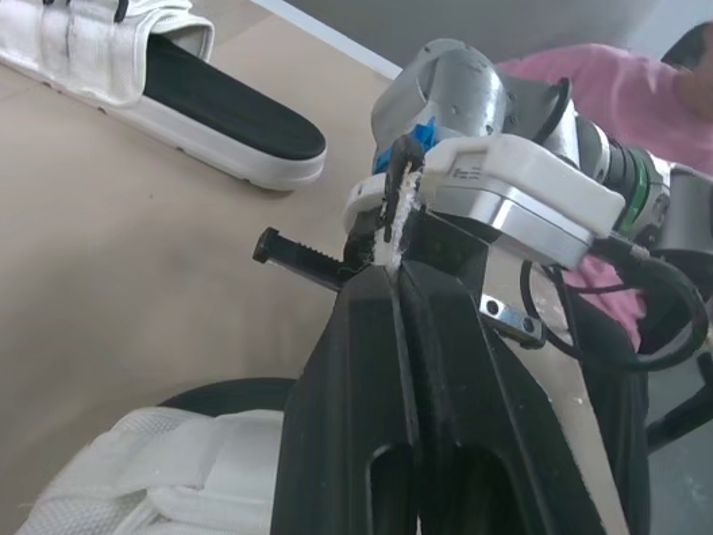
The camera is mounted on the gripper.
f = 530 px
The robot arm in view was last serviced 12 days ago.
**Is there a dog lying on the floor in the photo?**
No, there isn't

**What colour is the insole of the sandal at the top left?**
Black

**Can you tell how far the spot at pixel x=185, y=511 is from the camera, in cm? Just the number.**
13.8

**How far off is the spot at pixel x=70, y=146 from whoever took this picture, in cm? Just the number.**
28.5

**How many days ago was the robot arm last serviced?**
The robot arm was last serviced 12 days ago.

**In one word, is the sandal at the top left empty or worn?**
Empty

